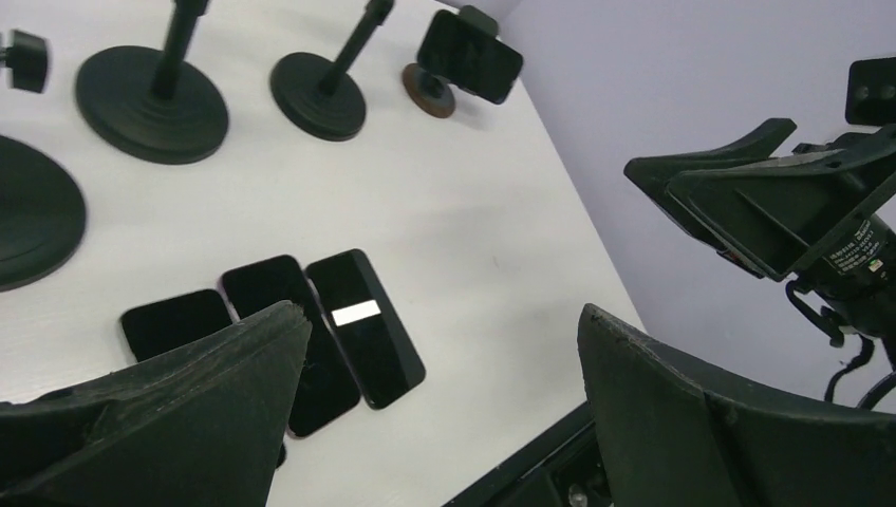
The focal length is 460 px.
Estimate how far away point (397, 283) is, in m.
0.485
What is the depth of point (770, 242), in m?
0.254
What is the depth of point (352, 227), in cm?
47.7
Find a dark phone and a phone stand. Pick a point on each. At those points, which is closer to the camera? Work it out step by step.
Dark phone: pixel (462, 55), depth ≈ 59.0 cm
Phone stand: pixel (150, 102), depth ≈ 37.5 cm
Compare the depths: 37.5 < 59.0
Closer to the camera: phone stand
